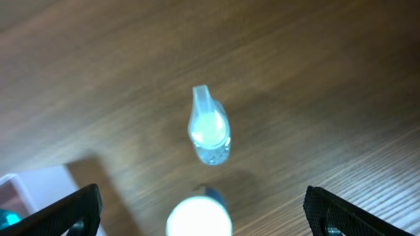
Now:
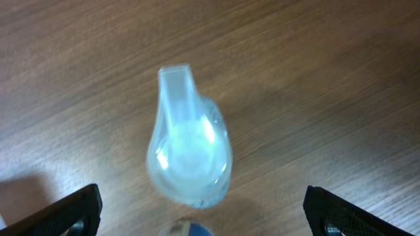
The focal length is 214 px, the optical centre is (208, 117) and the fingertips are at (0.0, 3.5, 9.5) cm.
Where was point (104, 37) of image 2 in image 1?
[140, 58]
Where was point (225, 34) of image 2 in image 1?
[227, 53]
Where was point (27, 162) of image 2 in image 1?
[90, 148]
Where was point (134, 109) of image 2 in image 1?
[163, 109]
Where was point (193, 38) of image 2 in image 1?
[204, 57]
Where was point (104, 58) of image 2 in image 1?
[141, 74]
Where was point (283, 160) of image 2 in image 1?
[271, 142]
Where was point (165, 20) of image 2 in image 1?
[183, 45]
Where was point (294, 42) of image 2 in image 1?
[278, 57]
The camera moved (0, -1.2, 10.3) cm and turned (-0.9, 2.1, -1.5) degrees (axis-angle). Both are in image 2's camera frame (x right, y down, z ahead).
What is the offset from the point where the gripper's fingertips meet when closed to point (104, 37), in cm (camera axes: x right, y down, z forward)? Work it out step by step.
In image 1: (140, 58)
Lens distortion: small
With the camera's turn undone = (140, 58) rotated by (0.9, -2.1, 1.5) degrees = (133, 52)
Disparity in x = 133 - 104 = 29 px
Pixels from centre = 133 - 208 = -75 px
Depth = (focal length * move right - pixels from centre * move ahead) / disparity = (214 * 0 - (-75) * 10.3) / 29 = (0 - (-772.5)) / 29 = 772.5 / 29 = 26.6 cm
Right of the camera ≈ -13.0 cm
Down from the camera ≈ -10.1 cm
From the fingertips = (right, down, depth) - fingertips = (-13.0, -10.1, 26.6) - (0.0, 3.5, 9.5) = (-13.0, -13.6, 17.1) cm
Between the fingers? no
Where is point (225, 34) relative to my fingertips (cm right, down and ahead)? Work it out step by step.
In image 1: (227, 53)
Lens distortion: small
With the camera's turn undone = (227, 53) rotated by (0.9, -2.1, 1.5) degrees = (221, 50)
Disparity in y = 50 - 34 = 16 px
Pixels from centre = 50 - 117 = -67 px
Depth = (focal length * move down - pixels from centre * move ahead) / disparity = (214 * (-1.2) - (-67) * 10.3) / 16 = (-256.8 - (-690.1)) / 16 = 433.3 / 16 = 27.1 cm
Right of the camera = (x - centre x) * depth / focal length = (225 - 208) * 27.1 / 214 = 2.2 cm
Down from the camera = (y - centre y) * depth / focal length = (34 - 117) * 27.1 / 214 = -10.5 cm
From the fingertips = (right, down, depth) - fingertips = (2.2, -10.5, 27.1) - (0.0, 3.5, 9.5) = (2.2, -14.0, 17.6) cm
Between the fingers? no
